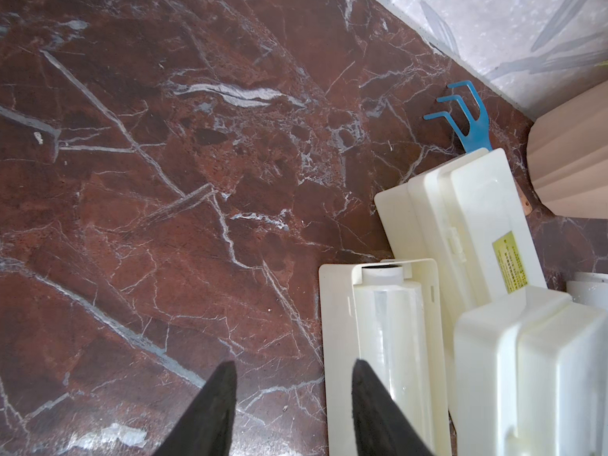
Depth of the blue hand rake @ column 477, row 136 from the viewer? A rough figure will do.
346 mm
How far are the spot at column 170, row 243 and the blue hand rake @ column 477, row 136 from each other? A rough figure will do.
376 mm
How far is the spot at column 199, row 130 located from the spot at column 383, row 403? A rough figure will do.
232 mm
farther from camera: the spot at column 597, row 107 or the spot at column 359, row 387?
the spot at column 597, row 107
